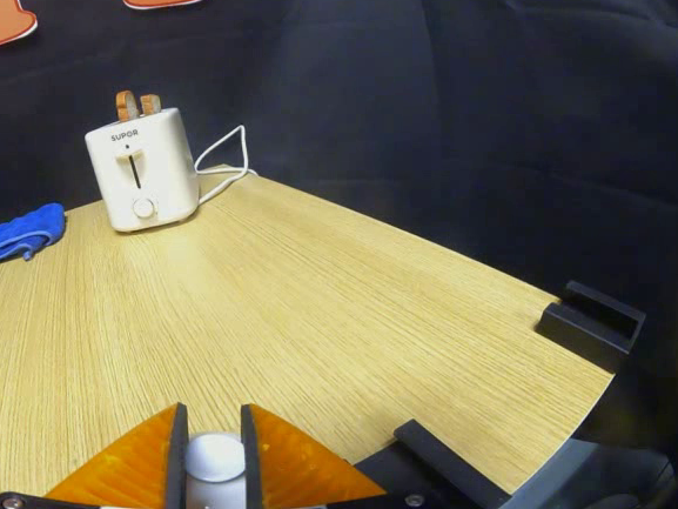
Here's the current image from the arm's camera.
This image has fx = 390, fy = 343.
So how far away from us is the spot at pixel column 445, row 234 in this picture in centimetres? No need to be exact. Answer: 84 cm from the camera.
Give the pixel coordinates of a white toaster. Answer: column 141, row 169
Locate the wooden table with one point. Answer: column 300, row 307
